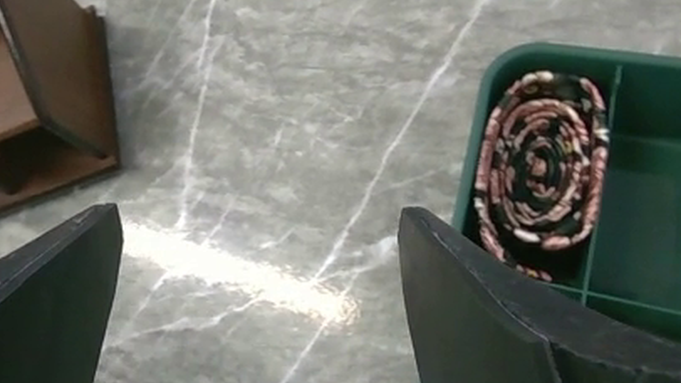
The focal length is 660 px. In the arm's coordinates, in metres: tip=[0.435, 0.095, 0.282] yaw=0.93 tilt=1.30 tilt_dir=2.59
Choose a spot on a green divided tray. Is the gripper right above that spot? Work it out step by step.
Green divided tray: pixel (656, 267)
Spot straight below the gripper: (408, 346)
Offset right in the picture ≈ 0.138 m
Offset up in the picture ≈ 0.037 m
Picture right, in the arm's axes = (cos(yaw), sin(yaw)) = (cos(0.93), sin(0.93)) = (0.598, 0.802)
Picture up, in the arm's axes = (-sin(yaw), cos(yaw)) = (-0.802, 0.598)
Move = offset right * picture right + offset up * picture up = 0.138 * (0.598, 0.802) + 0.037 * (-0.802, 0.598) = (0.053, 0.133) m
Target = tip + move = (0.435, 0.095) + (0.053, 0.133) = (0.488, 0.228) m
Distance to move = sqrt(0.053^2 + 0.133^2) = 0.143 m
Lined up (within 0.02 m)? 0.143 >= 0.02, so no
